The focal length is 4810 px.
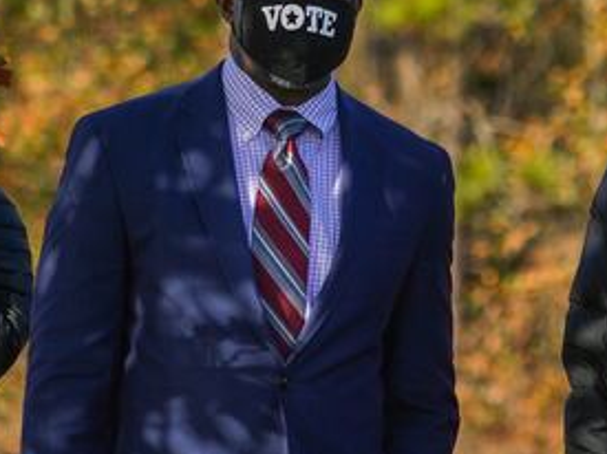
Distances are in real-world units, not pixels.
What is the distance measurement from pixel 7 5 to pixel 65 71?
773 millimetres

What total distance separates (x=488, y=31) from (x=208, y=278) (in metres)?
30.7

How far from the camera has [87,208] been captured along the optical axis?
9.65m

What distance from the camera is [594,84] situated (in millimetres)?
36744

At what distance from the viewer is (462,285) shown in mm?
38833

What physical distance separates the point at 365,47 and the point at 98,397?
93.3ft

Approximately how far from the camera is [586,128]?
3613 cm

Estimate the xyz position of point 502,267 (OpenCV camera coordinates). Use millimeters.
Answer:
(1600, 329, 38754)

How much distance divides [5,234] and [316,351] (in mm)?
1511

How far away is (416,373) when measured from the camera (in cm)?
987

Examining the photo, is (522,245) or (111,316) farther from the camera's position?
(522,245)

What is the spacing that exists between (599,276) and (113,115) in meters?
1.05

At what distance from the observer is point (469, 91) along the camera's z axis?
40.2m

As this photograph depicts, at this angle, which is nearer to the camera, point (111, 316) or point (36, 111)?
point (111, 316)

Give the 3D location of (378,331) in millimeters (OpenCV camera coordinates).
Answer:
(152, 212, 9742)

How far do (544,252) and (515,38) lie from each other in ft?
9.82

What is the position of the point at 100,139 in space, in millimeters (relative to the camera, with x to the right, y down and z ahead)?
(-412, -177, 9778)

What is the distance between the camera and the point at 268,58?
988 cm

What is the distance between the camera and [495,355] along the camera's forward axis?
37.6 metres

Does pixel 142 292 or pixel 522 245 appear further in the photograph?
pixel 522 245

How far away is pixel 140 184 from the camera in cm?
971
